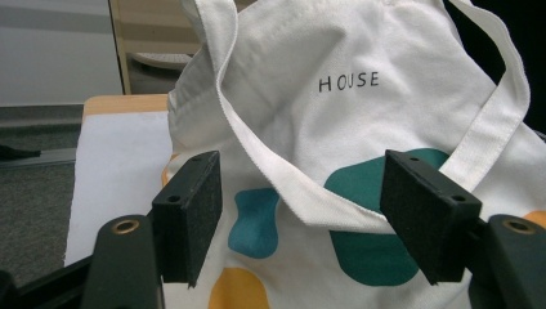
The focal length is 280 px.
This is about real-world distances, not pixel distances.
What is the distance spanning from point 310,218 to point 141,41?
1.447m

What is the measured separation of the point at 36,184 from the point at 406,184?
1.312 m

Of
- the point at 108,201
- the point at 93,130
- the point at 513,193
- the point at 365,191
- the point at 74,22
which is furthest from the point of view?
the point at 74,22

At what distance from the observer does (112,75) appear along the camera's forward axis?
1316 millimetres

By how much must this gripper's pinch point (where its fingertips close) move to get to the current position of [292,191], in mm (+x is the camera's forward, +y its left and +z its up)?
(32, -1, -12)

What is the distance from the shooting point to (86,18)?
113.9cm

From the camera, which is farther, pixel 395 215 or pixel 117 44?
pixel 117 44

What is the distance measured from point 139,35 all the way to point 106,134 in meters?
1.122

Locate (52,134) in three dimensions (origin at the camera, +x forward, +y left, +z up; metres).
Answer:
(1.229, 0.982, 0.089)

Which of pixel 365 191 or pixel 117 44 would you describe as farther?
pixel 117 44

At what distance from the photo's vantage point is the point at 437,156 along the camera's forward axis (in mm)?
195

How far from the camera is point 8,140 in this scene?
3.799 ft

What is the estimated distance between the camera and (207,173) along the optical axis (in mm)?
88

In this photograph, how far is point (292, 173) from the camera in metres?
0.153

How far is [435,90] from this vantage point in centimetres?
20.0

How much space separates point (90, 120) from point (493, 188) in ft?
1.541

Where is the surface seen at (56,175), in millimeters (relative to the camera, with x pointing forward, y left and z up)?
(1071, 841, -82)

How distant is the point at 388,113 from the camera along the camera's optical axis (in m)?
0.196

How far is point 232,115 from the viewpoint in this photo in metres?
0.157

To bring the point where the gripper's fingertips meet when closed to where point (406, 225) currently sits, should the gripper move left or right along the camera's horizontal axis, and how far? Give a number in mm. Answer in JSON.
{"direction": "right", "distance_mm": 33}

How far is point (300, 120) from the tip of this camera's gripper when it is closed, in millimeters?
71

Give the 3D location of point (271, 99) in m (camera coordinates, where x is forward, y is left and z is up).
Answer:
(0.209, 0.002, 0.041)

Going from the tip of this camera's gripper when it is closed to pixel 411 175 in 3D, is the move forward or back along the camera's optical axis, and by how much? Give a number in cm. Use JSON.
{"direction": "back", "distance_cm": 2.8}

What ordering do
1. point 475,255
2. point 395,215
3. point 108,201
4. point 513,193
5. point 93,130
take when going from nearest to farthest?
1. point 475,255
2. point 395,215
3. point 513,193
4. point 108,201
5. point 93,130

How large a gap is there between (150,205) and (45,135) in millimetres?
1271

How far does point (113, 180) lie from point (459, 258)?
33.7 centimetres

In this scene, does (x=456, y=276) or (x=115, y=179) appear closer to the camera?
(x=456, y=276)
